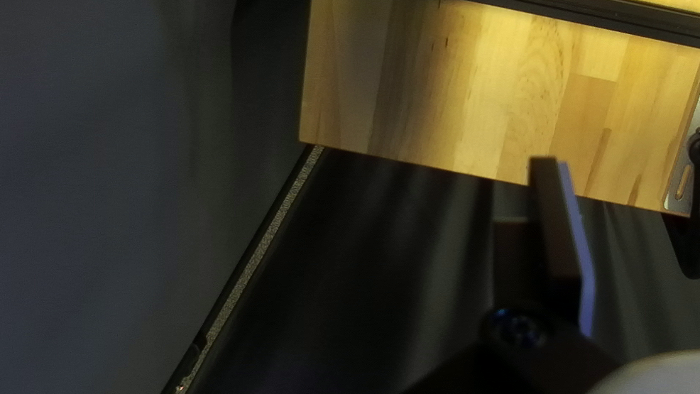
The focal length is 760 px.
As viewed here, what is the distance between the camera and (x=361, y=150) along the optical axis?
584 millimetres

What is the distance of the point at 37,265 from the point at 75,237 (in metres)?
0.038

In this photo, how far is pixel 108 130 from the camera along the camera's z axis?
53.1 centimetres

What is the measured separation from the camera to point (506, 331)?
0.332ft

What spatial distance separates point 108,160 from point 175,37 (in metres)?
0.112

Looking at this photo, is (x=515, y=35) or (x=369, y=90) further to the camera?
(x=369, y=90)

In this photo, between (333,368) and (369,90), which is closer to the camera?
(369,90)

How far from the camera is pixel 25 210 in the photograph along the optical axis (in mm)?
461

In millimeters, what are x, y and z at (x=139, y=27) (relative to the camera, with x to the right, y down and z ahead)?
(-139, -115, 540)

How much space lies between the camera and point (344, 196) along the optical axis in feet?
3.380

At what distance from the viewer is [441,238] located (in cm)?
96.5

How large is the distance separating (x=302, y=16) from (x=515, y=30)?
41.4 centimetres

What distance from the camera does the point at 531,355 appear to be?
9.7 centimetres

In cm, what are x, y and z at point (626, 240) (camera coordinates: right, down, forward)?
(34.9, 5.5, 91.9)

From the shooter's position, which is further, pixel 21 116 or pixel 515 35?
pixel 515 35

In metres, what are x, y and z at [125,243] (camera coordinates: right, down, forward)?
(-0.163, 0.035, 0.597)

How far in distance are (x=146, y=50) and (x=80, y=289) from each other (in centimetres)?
16.9

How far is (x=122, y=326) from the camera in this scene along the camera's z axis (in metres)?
0.627

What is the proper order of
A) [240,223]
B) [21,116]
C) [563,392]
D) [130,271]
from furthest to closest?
[240,223]
[130,271]
[21,116]
[563,392]

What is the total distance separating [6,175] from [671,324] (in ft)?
2.185

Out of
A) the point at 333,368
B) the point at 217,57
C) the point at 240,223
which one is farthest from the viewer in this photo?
the point at 240,223

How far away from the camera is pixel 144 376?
698mm

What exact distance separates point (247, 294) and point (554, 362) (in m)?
0.796
